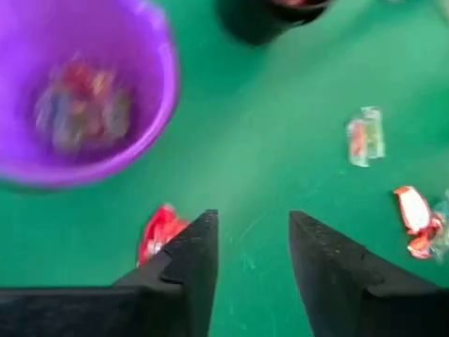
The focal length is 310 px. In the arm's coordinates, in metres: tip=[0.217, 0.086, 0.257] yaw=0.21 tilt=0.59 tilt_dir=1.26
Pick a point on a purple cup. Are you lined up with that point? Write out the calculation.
Purple cup: pixel (1, 40)
Where the gripper would land: (166, 219)
Offset right in the picture ≈ -0.151 m
Offset up in the picture ≈ 0.148 m
Picture right, in the arm's axes = (cos(yaw), sin(yaw)) = (cos(0.21), sin(0.21)) = (0.978, 0.208)
Picture up, in the arm's axes = (-sin(yaw), cos(yaw)) = (-0.208, 0.978)
Move = offset right × picture right + offset up × picture up = -0.151 × (0.978, 0.208) + 0.148 × (-0.208, 0.978) = (-0.178, 0.113) m
Goal = tip + move = (0.217, 0.086) + (-0.178, 0.113) = (0.039, 0.199) m
Length of the move = √((-0.178)² + 0.113²) = 0.211 m
Lined up (within 0.02 m)? 0.211 ≥ 0.02, so no
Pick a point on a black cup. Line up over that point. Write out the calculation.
Black cup: pixel (257, 17)
Where the gripper would land: (166, 219)
Offset right in the picture ≈ 0.084 m
Offset up in the picture ≈ 0.224 m
Picture right, in the arm's axes = (cos(yaw), sin(yaw)) = (cos(0.21), sin(0.21)) = (0.978, 0.208)
Picture up, in the arm's axes = (-sin(yaw), cos(yaw)) = (-0.208, 0.978)
Move = offset right × picture right + offset up × picture up = 0.084 × (0.978, 0.208) + 0.224 × (-0.208, 0.978) = (0.036, 0.237) m
Goal = tip + move = (0.217, 0.086) + (0.036, 0.237) = (0.253, 0.323) m
Length of the move = √(0.036² + 0.237²) = 0.240 m
Lined up to begin with (within 0.02 m)? 0.240 ≥ 0.02, so no
